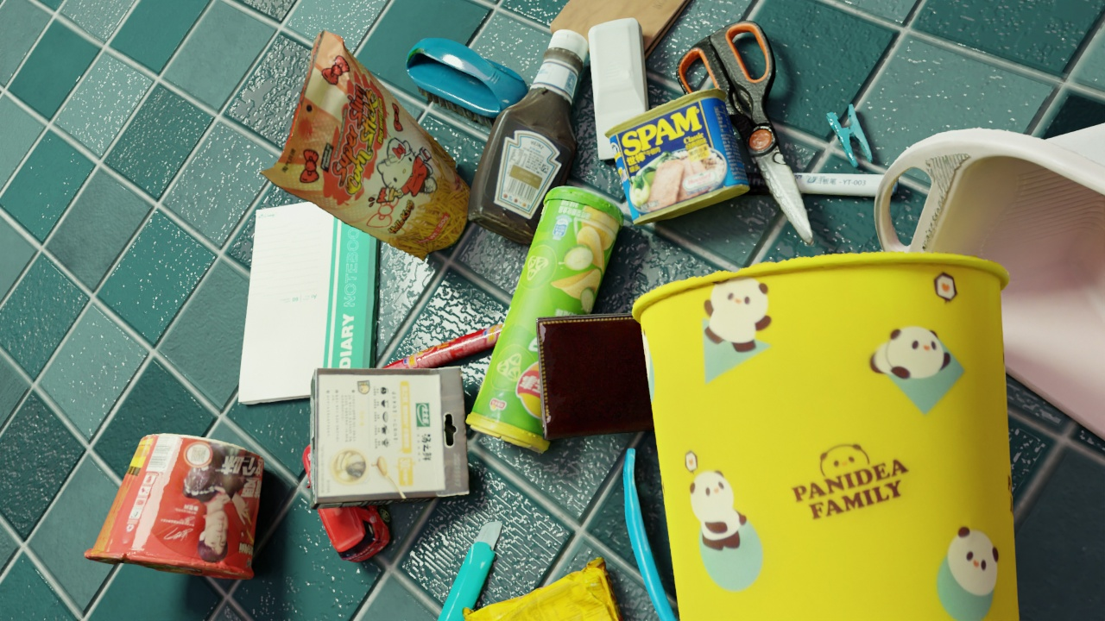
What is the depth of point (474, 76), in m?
0.737
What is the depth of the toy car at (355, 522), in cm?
70.3
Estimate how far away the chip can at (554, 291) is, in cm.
66.6
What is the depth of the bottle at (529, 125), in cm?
71.9
